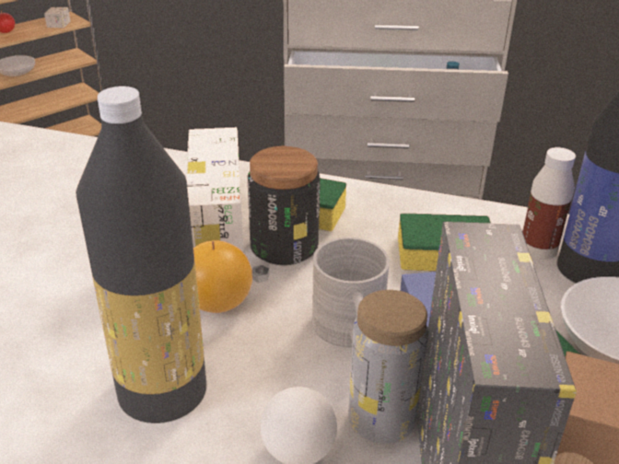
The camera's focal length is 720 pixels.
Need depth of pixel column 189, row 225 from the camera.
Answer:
About 590 millimeters
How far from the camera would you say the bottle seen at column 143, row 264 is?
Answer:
About 565 millimeters
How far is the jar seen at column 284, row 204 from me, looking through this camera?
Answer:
About 814 millimeters
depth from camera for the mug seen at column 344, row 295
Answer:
About 717 millimeters
